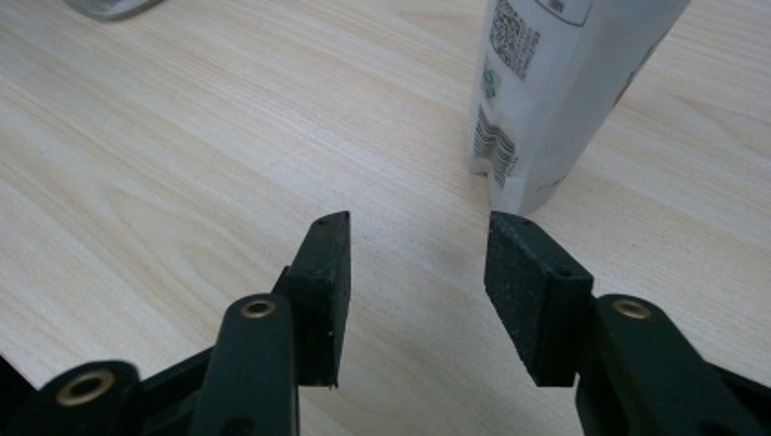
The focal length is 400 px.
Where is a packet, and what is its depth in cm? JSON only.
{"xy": [566, 49], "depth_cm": 9.0}
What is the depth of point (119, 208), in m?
0.168
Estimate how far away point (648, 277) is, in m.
0.152
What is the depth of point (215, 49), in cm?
21.7
